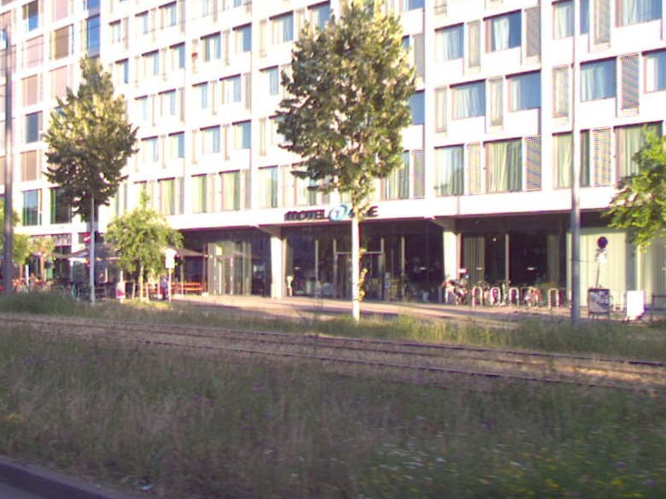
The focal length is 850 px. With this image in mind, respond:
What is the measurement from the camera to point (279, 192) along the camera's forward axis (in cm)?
4804

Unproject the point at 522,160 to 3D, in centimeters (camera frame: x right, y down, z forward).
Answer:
(819, -383, 3942)

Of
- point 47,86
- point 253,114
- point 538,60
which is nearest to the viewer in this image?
point 538,60

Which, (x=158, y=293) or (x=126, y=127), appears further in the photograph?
(x=158, y=293)

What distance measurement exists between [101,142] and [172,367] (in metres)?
16.4

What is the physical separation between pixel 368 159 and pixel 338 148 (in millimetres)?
1038

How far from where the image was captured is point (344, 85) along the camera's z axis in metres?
20.0

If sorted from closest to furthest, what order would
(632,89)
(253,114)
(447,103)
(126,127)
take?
(126,127)
(632,89)
(447,103)
(253,114)

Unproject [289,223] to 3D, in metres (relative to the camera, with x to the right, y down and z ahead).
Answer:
(-2.50, -1.41, 47.45)

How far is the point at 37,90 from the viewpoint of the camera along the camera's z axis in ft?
220

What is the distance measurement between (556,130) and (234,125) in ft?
64.2

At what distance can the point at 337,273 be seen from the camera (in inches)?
1902

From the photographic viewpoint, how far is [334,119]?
19.9 m

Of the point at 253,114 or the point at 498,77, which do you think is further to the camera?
the point at 253,114

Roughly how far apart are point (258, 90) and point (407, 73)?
101 ft

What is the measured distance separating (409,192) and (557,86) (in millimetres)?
8286

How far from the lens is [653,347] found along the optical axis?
46.9 ft

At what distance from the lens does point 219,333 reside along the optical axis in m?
17.5

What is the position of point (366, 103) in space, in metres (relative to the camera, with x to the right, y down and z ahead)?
(0.67, -3.05, 18.61)

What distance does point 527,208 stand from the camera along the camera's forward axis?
39.2 meters

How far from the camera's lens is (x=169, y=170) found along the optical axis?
176 feet

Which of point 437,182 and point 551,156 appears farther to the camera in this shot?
point 437,182

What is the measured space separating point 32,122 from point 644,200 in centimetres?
5220
